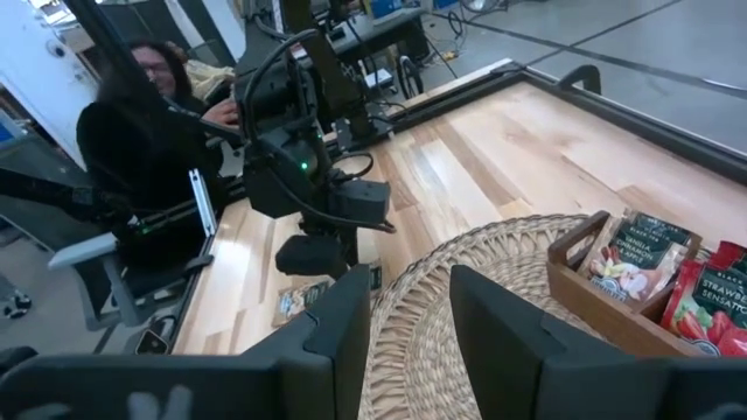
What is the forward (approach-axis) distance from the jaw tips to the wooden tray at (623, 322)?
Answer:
144 mm
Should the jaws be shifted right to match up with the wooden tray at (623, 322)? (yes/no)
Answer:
yes
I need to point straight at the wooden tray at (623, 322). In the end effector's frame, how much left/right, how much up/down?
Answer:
180 mm right, 124 mm down
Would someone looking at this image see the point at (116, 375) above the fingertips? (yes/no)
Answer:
no
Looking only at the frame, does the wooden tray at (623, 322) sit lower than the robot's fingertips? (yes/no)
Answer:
yes
